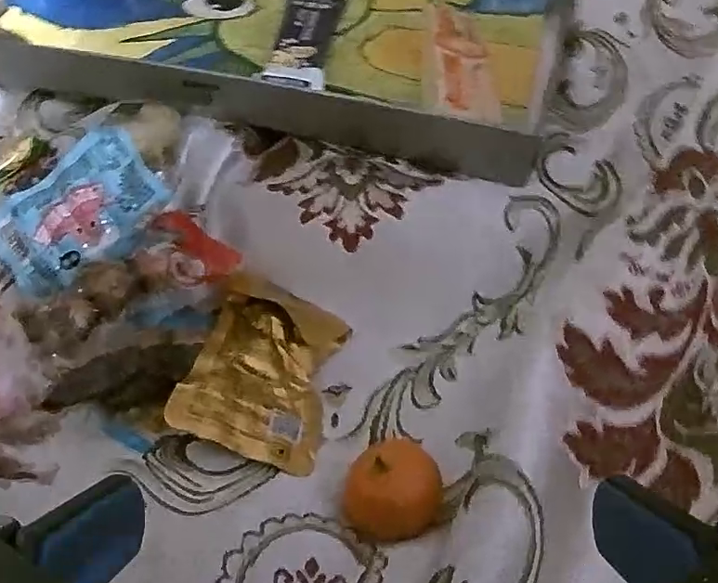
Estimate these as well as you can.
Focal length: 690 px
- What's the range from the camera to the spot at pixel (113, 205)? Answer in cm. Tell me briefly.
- Estimated at 32.7 cm.
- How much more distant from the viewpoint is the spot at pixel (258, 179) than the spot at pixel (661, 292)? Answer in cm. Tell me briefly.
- The spot at pixel (258, 179) sits 10.1 cm further back.
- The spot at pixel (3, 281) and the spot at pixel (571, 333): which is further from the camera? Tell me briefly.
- I think the spot at pixel (3, 281).
